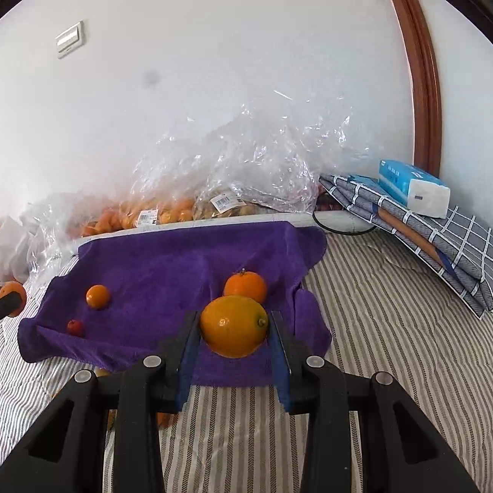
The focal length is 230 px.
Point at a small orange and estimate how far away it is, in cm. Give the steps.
Location: (248, 284)
Endpoints: (227, 280), (267, 289)
Size in pixels = √((267 − 227)² + (289 − 280)²) = 41 px
Physical size ≈ 4.0 cm
Distance = focal length × physical size ÷ size in pixels = 230 × 4.0 ÷ 41 = 22.4 cm
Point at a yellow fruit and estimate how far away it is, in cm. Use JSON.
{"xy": [234, 324], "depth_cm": 10.3}
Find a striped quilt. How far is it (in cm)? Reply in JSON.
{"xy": [394, 317], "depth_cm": 19.7}
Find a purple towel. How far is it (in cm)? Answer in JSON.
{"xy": [158, 276], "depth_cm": 30.4}
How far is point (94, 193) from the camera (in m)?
0.495
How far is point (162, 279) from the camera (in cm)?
29.8
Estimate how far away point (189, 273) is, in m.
0.297
